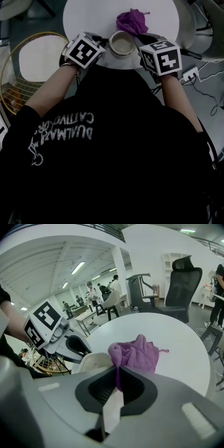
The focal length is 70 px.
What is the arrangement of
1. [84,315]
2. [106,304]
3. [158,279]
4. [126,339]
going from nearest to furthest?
[126,339] < [106,304] < [84,315] < [158,279]

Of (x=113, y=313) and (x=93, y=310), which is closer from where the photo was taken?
(x=113, y=313)

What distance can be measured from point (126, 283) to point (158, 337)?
2.709m

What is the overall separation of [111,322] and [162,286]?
10.253 feet

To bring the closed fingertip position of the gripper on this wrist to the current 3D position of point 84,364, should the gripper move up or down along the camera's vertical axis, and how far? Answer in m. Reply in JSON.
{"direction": "down", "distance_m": 0.023}

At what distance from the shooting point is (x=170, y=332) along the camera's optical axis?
0.200 meters

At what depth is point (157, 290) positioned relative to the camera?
1.842 metres

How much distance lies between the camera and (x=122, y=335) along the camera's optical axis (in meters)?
0.287

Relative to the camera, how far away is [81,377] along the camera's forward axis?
67 millimetres

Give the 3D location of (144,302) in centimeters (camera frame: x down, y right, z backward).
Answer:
(-104.2, 100.0, -174.2)

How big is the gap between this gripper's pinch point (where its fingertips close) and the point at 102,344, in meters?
0.187

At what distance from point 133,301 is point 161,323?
2.044m

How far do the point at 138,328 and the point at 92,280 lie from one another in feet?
20.174

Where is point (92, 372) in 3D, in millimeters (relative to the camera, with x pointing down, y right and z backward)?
(49, -27, -83)

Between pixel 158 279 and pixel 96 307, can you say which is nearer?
pixel 96 307

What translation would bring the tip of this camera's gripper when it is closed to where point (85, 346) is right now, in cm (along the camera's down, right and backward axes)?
(-1.5, -9.0, -10.2)

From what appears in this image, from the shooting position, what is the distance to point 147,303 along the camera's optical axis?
5.655 ft

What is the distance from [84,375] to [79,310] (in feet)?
12.271

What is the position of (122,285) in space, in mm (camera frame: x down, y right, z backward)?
(-1922, 363, -2148)

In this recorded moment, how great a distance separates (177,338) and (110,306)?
1.182 meters

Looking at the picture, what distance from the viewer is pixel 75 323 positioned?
3.588 m

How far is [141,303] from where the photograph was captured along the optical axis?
1.826 meters

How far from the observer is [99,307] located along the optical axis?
4.149 ft

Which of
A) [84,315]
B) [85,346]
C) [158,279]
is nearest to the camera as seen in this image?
[85,346]

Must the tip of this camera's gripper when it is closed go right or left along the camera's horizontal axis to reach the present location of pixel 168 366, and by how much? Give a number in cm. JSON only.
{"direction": "right", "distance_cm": 14.7}

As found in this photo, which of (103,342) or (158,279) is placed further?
(158,279)

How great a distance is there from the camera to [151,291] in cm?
151.7
